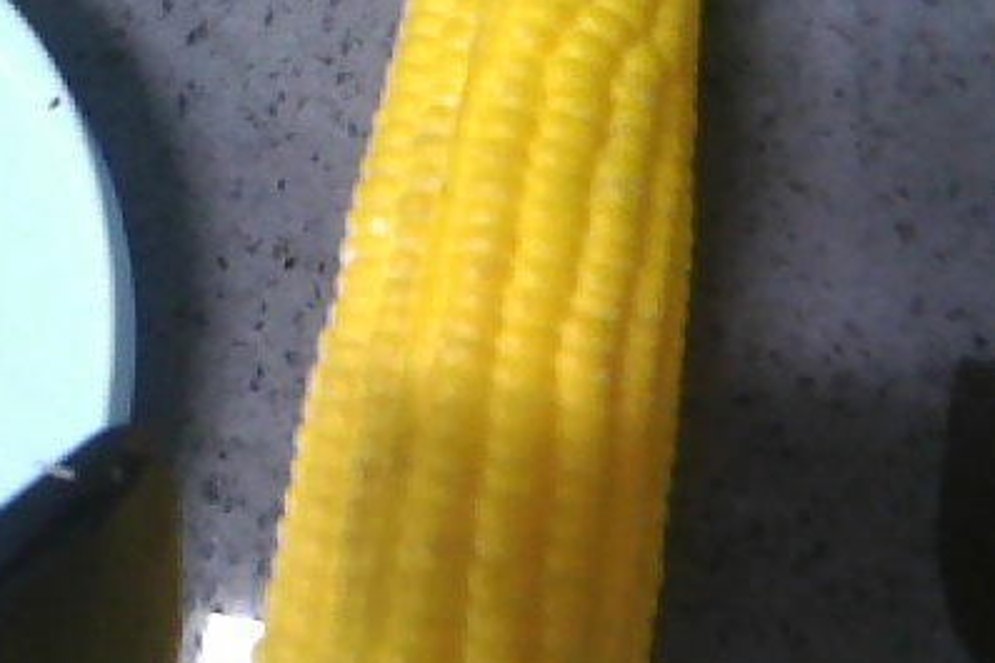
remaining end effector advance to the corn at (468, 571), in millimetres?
Approx. 22 mm
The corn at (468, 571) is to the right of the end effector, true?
No
